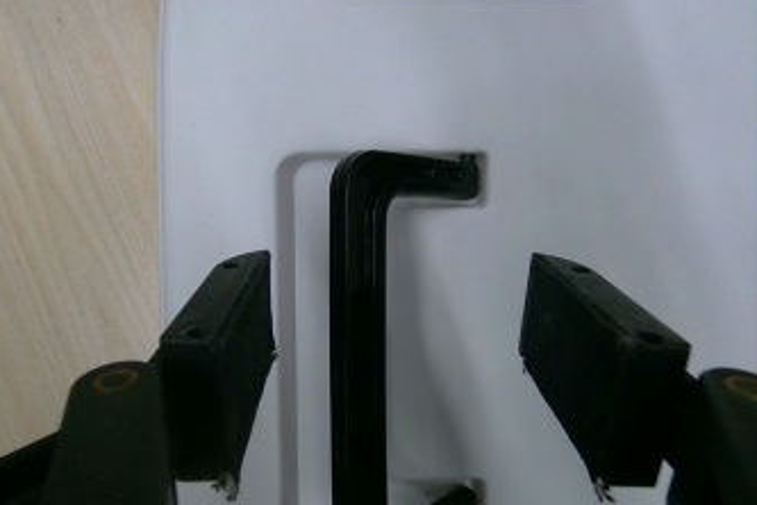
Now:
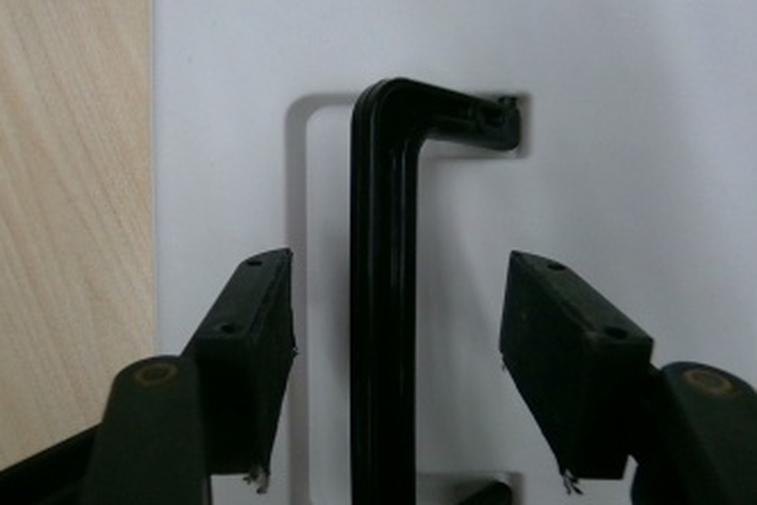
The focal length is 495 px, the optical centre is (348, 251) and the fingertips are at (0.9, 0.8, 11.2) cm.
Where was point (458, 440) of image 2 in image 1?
[425, 448]
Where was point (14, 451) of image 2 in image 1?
[21, 439]
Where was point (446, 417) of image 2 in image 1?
[418, 427]
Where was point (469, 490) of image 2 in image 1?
[438, 494]
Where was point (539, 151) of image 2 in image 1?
[496, 199]
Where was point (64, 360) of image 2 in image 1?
[70, 359]
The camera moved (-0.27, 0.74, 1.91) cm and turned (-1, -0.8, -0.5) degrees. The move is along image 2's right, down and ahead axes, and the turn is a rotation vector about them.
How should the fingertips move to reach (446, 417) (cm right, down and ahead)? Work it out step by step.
In image 1: (418, 427)
Lens distortion: small
Without the rotation = (418, 427) rotated by (1, 0.8, 0.5) degrees = (423, 418)
Shift in x = 423 - 446 = -23 px
Pixels from centre = 423 - 348 = 75 px
Depth = (focal length * move right - pixels from centre * move ahead) / shift = (495 * (-0.27) - 75 * 1.91) / (-23) = (-133.65 - 143.25) / (-23) = -276.9 / (-23) = 12.0 cm
Right of the camera = (x - centre x) * depth / focal length = (446 - 348) * 12.0 / 495 = 2.4 cm
Down from the camera = (y - centre y) * depth / focal length = (417 - 251) * 12.0 / 495 = 4.0 cm
Offset = (right, down, depth) - fingertips = (2.4, 4.0, 12.0) - (0.9, 0.8, 11.2) = (1.5, 3.2, 0.8) cm
Would the fingertips close on that exact spot? no
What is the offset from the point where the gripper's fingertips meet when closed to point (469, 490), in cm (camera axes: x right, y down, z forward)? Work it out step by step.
In image 1: (438, 494)
Lens distortion: small
Without the rotation = (438, 494) rotated by (1, 0.8, 0.5) degrees = (442, 485)
Shift in x = 442 - 469 = -27 px
Pixels from centre = 442 - 348 = 94 px
Depth = (focal length * move right - pixels from centre * move ahead) / shift = (495 * (-0.27) - 94 * 1.91) / (-27) = (-133.65 - 179.54) / (-27) = -313.19 / (-27) = 11.6 cm
Right of the camera = (x - centre x) * depth / focal length = (469 - 348) * 11.6 / 495 = 2.8 cm
Down from the camera = (y - centre y) * depth / focal length = (490 - 251) * 11.6 / 495 = 5.6 cm
Offset = (right, down, depth) - fingertips = (2.8, 5.6, 11.6) - (0.9, 0.8, 11.2) = (1.9, 4.8, 0.4) cm
Would the fingertips close on that exact spot? no
